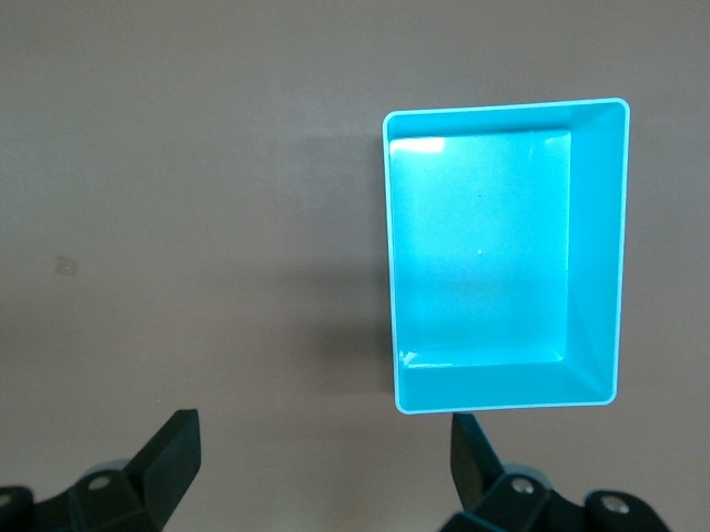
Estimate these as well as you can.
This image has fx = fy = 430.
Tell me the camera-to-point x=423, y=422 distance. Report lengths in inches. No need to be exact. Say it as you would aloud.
Twenty-three inches
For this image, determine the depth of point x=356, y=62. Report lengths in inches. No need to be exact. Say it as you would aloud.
Twenty inches
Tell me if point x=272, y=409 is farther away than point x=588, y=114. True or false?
True
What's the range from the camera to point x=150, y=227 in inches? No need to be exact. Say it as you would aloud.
Twenty-one inches
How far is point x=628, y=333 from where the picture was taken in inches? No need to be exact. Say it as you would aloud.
Twenty-two inches
